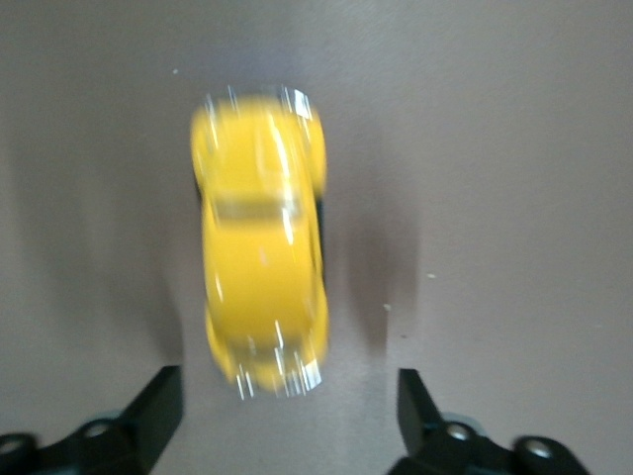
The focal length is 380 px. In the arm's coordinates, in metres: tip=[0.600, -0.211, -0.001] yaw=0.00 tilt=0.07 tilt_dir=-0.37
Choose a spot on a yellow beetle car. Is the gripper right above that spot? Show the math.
Yellow beetle car: at (258, 142)
Where the gripper would land: (293, 377)
Error right in the image ≈ -0.009 m
Error up in the image ≈ 0.094 m
Image right, in the arm's axes = (cos(yaw), sin(yaw)) = (cos(0.00), sin(0.00)) = (1.000, 0.000)
Image up, in the arm's axes = (-sin(yaw), cos(yaw)) = (0.000, 1.000)
Move = error right · image right + error up · image up = -0.009 · (1.000, 0.000) + 0.094 · (0.000, 1.000) = (-0.009, 0.094) m
Goal = tip + move = (0.600, -0.211) + (-0.009, 0.094) = (0.591, -0.117) m
Distance to move = √((-0.009)² + 0.094²) = 0.094 m
Lined up (within 0.02 m)? 0.094 ≥ 0.02, so no
